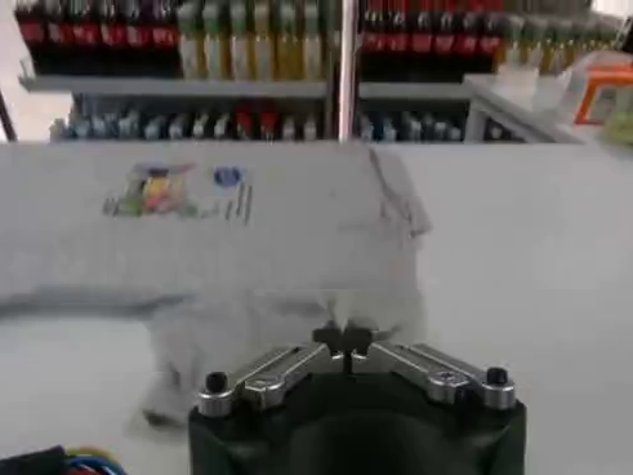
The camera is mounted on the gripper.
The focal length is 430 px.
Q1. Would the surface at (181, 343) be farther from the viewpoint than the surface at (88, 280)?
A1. no

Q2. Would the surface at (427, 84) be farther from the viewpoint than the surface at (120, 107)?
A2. no

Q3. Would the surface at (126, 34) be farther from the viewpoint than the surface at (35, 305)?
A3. yes

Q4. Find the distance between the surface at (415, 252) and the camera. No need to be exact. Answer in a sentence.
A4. I'd estimate 38 cm.

